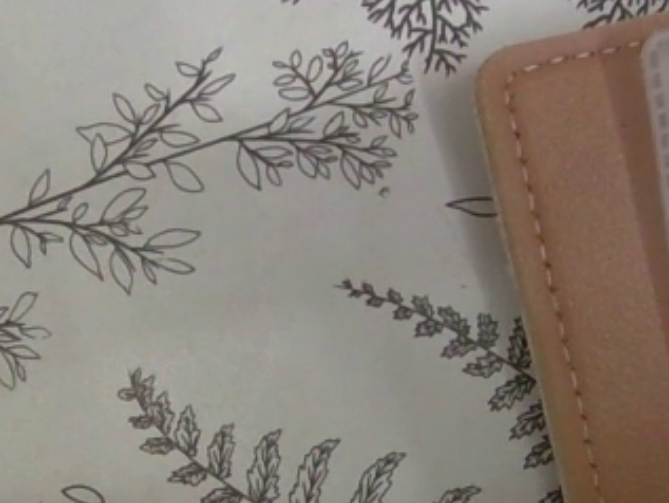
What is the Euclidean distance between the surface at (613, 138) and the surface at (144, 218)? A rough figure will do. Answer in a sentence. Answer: Taking depth into account, the surface at (613, 138) and the surface at (144, 218) are 6 cm apart.
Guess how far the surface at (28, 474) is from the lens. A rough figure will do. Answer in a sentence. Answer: The camera is separated from the surface at (28, 474) by 10 cm.
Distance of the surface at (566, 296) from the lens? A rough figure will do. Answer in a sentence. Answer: The distance between the lens and the surface at (566, 296) is 10 cm.
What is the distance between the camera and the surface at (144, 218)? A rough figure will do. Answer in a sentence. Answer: The surface at (144, 218) is at a depth of 10 cm.
